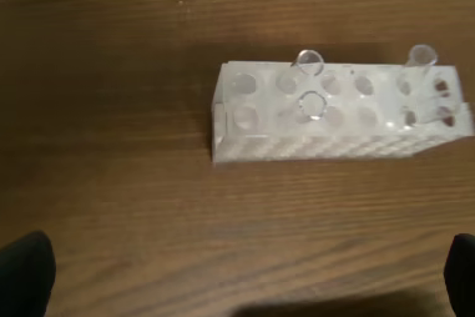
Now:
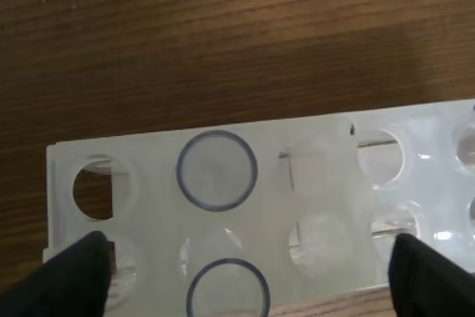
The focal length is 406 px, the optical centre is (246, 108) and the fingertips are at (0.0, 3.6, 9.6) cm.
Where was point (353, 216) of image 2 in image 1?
[351, 109]
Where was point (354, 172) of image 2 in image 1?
[353, 90]
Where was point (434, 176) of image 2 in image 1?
[387, 97]
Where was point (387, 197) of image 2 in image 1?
[367, 103]
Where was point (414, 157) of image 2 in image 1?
[379, 88]
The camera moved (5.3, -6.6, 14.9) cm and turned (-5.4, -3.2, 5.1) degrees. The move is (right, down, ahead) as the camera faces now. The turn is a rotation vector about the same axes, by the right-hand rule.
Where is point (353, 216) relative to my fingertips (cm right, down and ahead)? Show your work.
Same point in image 1: (351, 109)
Lens distortion: small
With the camera's turn undone = (351, 109) rotated by (5.4, 3.2, -5.1) degrees = (374, 60)
Disparity in y = 60 - 216 = -156 px
Pixels from centre = 60 - 108 = -48 px
Depth = (focal length * move down - pixels from centre * move ahead) / disparity = (406 * (-6.6) - (-48) * 14.9) / (-156) = (-2679.6 - (-715.2)) / (-156) = -1964.4 / (-156) = 12.6 cm
Right of the camera = (x - centre x) * depth / focal length = (353 - 246) * 12.6 / 406 = 3.3 cm
Down from the camera = (y - centre y) * depth / focal length = (216 - 108) * 12.6 / 406 = 3.4 cm
From the fingertips = (right, down, depth) - fingertips = (3.3, 3.4, 12.6) - (0.0, 3.6, 9.6) = (3.3, -0.2, 3.0) cm
If I closed now, would that point be between the fingertips? no
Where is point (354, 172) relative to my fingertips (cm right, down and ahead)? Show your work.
Same point in image 1: (353, 90)
Lens distortion: small
With the camera's turn undone = (353, 90) rotated by (5.4, 3.2, -5.1) degrees = (375, 40)
Disparity in y = 40 - 172 = -132 px
Pixels from centre = 40 - 108 = -68 px
Depth = (focal length * move down - pixels from centre * move ahead) / disparity = (406 * (-6.6) - (-68) * 14.9) / (-132) = (-2679.6 - (-1013.2)) / (-132) = -1666.4 / (-132) = 12.6 cm
Right of the camera = (x - centre x) * depth / focal length = (354 - 246) * 12.6 / 406 = 3.4 cm
Down from the camera = (y - centre y) * depth / focal length = (172 - 108) * 12.6 / 406 = 2.0 cm
From the fingertips = (right, down, depth) - fingertips = (3.4, 2.0, 12.6) - (0.0, 3.6, 9.6) = (3.4, -1.6, 3.0) cm
If I closed now, would that point be between the fingertips? no
